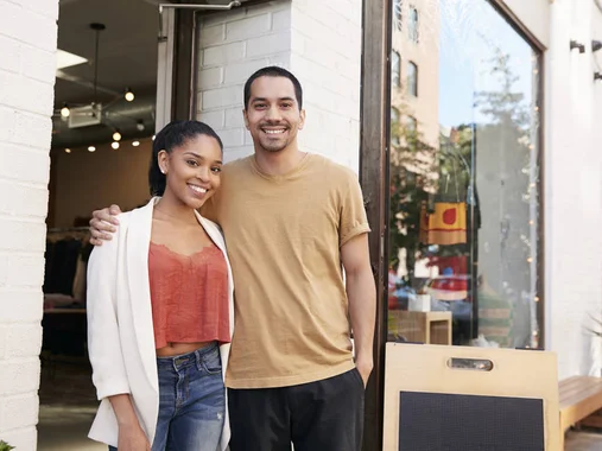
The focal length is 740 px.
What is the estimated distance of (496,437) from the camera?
2819 mm

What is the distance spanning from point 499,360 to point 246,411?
1191 millimetres

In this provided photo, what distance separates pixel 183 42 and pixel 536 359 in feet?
6.42

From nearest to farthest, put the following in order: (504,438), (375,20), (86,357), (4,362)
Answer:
(4,362) → (504,438) → (375,20) → (86,357)

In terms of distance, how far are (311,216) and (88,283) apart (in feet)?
2.34

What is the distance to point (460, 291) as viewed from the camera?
16.9ft

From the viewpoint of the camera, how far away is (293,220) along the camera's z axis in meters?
2.29

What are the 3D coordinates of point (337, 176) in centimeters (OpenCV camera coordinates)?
(12, -16, 238)

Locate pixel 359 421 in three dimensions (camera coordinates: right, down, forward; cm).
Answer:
(19, 63, 235)

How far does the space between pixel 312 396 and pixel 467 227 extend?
325cm

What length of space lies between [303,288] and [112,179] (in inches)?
410

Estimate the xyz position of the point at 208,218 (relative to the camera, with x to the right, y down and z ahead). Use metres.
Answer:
(-0.29, -0.02, 2.34)

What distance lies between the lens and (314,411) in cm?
223

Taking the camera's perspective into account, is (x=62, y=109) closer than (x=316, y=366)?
No

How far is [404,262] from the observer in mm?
4370

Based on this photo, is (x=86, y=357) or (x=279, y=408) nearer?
(x=279, y=408)

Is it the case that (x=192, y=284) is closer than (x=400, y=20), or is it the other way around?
(x=192, y=284)

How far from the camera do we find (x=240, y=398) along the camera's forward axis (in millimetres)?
2208

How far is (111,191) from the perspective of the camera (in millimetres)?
12104

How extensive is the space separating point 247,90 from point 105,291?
81 cm

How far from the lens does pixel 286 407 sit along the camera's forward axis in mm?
2218

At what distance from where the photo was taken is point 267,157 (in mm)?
2334

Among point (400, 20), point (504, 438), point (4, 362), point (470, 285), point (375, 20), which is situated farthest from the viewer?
point (470, 285)
